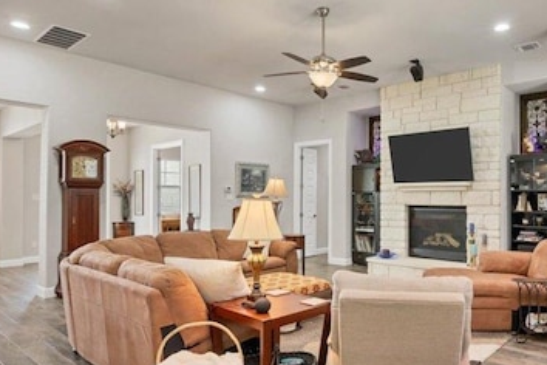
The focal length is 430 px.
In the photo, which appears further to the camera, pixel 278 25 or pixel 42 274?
pixel 42 274

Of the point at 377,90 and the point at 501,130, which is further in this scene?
the point at 377,90

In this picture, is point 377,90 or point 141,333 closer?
point 141,333

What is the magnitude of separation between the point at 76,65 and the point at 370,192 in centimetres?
491

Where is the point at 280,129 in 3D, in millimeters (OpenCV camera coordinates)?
(207, -1062, 8652)

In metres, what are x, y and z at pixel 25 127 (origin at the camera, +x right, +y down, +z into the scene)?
(-3.92, -0.90, 7.90)

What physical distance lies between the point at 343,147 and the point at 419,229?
7.24 feet

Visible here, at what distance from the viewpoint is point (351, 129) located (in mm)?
8041

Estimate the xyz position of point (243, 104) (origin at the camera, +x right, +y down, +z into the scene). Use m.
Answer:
(-0.48, -1.43, 8.08)

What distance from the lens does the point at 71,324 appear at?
151 inches

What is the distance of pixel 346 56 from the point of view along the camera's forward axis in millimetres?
5638

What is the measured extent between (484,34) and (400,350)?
13.1 feet

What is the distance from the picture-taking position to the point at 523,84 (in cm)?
556

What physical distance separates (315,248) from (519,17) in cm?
628

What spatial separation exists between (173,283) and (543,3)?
13.4ft

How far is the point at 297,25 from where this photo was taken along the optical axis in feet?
15.4

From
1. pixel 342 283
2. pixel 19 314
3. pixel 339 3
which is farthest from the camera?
pixel 19 314

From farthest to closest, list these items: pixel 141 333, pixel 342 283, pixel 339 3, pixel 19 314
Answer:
pixel 19 314 > pixel 339 3 > pixel 141 333 > pixel 342 283

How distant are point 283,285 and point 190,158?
5.03 metres

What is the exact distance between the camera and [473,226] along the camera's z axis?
5779mm

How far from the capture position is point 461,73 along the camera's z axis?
6.06m

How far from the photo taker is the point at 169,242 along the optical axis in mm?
5240

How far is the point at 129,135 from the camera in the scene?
1105 centimetres
